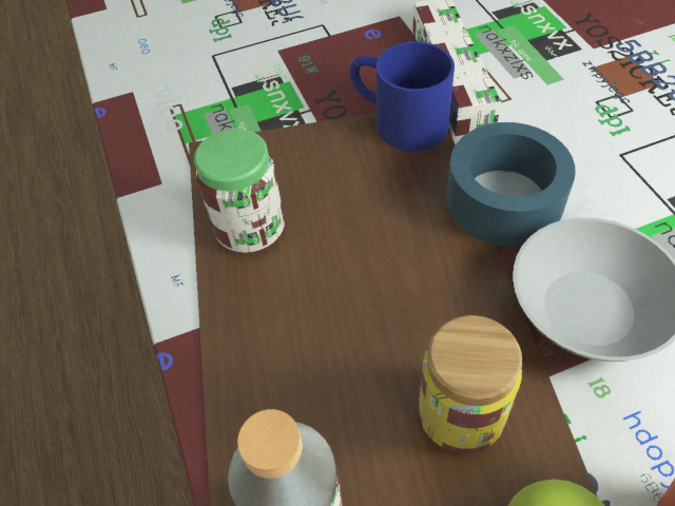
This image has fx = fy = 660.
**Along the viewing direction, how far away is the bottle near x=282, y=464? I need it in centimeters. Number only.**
31.2

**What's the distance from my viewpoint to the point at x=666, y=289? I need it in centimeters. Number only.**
52.0

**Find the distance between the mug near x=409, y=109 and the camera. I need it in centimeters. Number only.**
61.4

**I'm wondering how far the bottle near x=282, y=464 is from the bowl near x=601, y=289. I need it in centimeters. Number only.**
34.9

